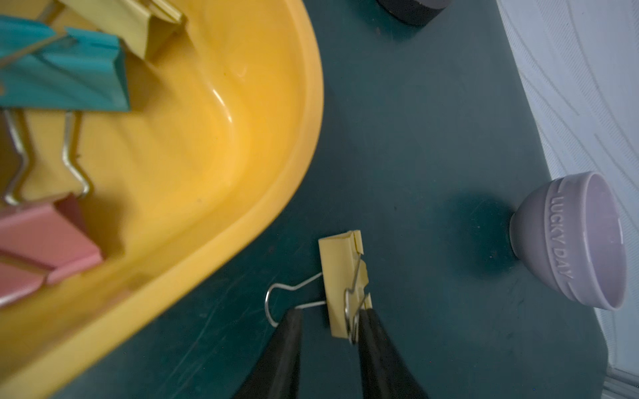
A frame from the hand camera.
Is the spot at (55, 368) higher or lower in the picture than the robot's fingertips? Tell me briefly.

The spot at (55, 368) is lower in the picture.

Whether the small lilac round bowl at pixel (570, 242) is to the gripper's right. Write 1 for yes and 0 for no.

1

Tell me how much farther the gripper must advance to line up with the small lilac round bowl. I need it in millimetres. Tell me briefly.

About 91 mm along the axis.

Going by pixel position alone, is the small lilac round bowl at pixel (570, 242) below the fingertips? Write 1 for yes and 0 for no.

0.

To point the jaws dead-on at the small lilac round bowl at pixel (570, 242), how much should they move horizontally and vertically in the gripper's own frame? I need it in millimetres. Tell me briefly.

Go 206 mm right and 29 mm down.

